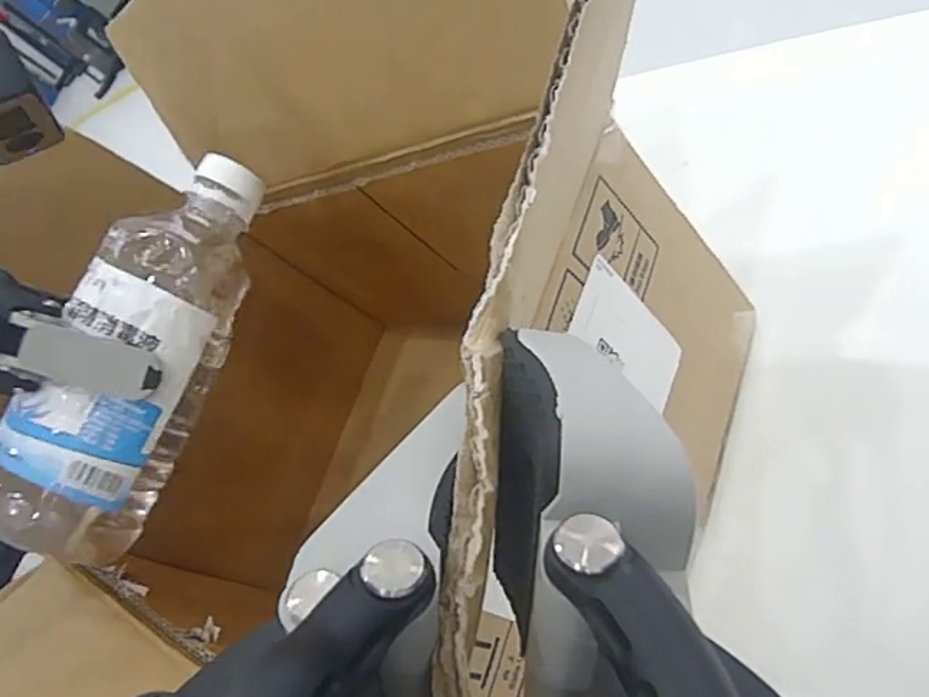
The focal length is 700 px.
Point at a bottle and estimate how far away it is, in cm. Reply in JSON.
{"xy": [74, 474], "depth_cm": 26.9}
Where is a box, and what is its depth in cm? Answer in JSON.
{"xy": [374, 32], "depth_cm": 25.6}
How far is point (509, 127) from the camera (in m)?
0.254
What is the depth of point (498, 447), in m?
0.112
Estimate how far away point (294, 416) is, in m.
0.456
